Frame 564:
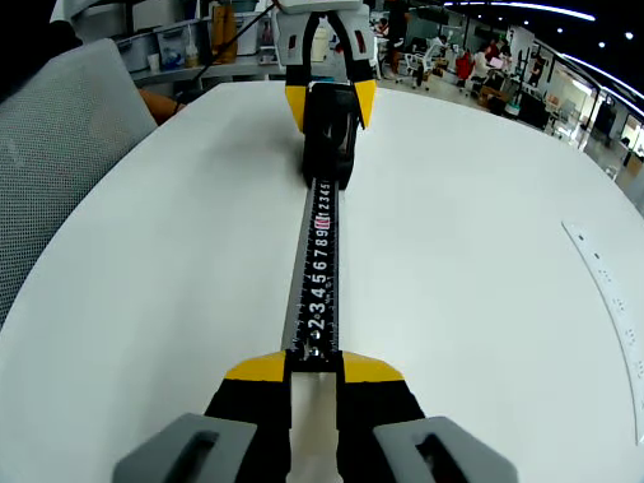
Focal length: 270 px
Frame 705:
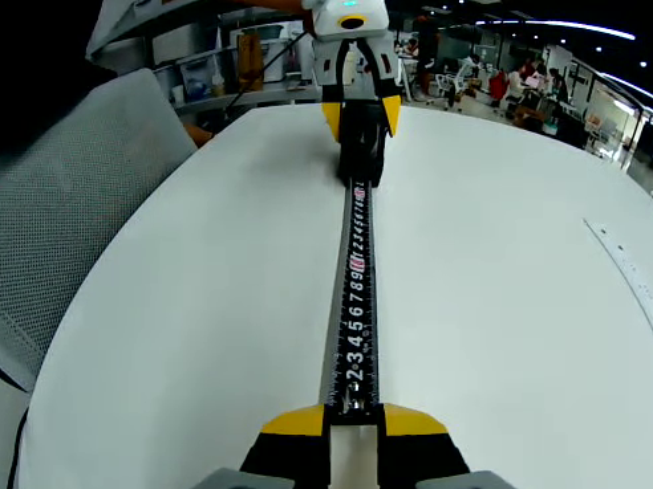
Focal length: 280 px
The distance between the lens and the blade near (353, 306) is 159 mm.
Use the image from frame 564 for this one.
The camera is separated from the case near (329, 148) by 217 mm.
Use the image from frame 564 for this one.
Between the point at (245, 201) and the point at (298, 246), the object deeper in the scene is the point at (245, 201).
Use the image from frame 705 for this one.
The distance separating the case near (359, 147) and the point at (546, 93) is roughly 5388 mm.
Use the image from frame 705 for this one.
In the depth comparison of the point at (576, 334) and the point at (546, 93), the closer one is the point at (576, 334).
